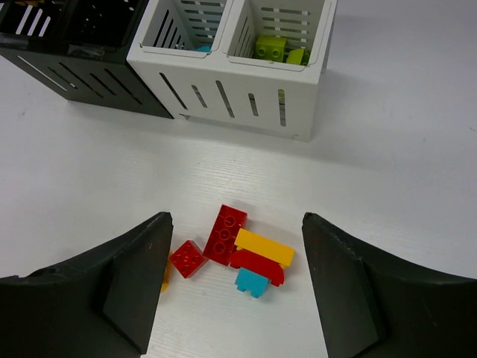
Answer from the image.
- If a pointer landed on the small red brick at pixel (187, 259) when it was meant for the yellow brick at pixel (264, 248), which direction would correct it, right or left?
- right
- To shift a digital zoom from framing the yellow brick at pixel (264, 248) to framing the small red brick at pixel (187, 259), which horizontal direction must the view pan in the image, left or right?
- left
